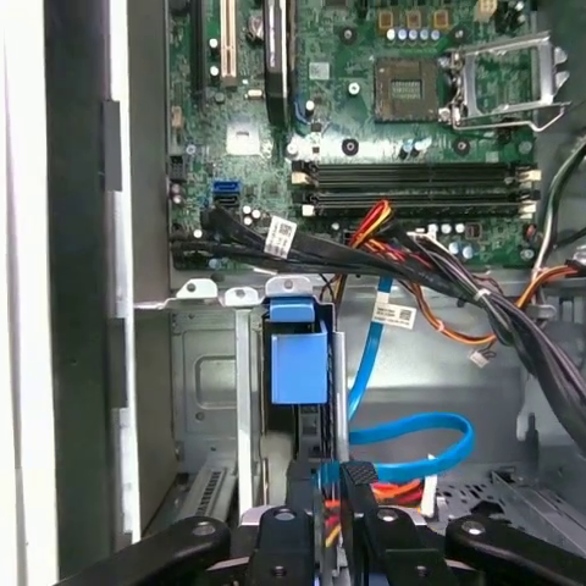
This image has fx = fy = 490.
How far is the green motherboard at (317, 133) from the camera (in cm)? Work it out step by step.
True span ≈ 24.1 cm
Endpoints: (169, 133), (531, 133)
Span in pixels = 531 - 169 = 362 px
Distance from the camera = focal length * true span / span in pixels = 490 * 24.1 / 362 = 32.6 cm
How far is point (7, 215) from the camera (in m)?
0.336
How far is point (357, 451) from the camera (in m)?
0.337
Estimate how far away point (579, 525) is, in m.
0.267
